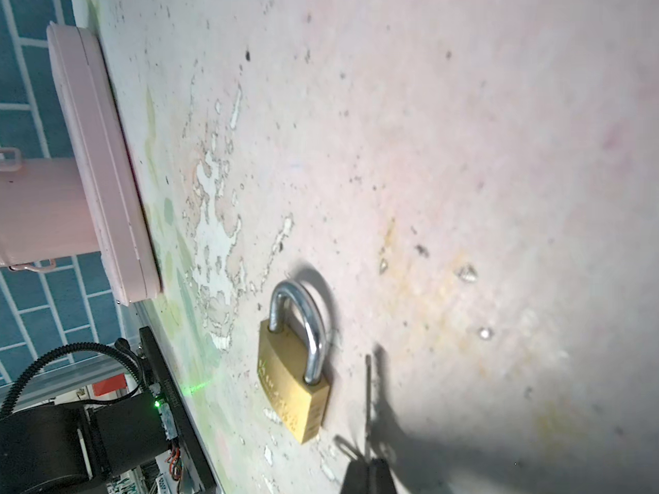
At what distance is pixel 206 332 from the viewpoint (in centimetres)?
22.8

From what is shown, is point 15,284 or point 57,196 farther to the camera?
point 15,284

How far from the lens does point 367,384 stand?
95 mm

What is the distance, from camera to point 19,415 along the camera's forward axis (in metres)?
0.31

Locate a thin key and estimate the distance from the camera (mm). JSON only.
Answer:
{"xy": [367, 399], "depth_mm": 95}

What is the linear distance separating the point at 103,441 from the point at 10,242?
0.18 metres

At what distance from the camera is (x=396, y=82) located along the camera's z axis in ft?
0.23

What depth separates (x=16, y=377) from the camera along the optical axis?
24.27 inches

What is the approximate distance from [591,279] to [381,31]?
0.189 feet

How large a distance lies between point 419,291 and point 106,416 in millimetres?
375

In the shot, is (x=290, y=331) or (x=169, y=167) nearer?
(x=290, y=331)

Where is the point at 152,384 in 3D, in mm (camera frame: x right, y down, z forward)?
(-198, 147, 404)

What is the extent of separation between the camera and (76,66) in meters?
0.29

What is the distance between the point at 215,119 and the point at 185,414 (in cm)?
30.1

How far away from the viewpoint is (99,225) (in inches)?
11.88

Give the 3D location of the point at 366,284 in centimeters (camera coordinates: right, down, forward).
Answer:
(1.0, 0.9, 8.9)

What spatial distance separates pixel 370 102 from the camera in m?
0.08

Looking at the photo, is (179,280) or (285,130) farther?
(179,280)
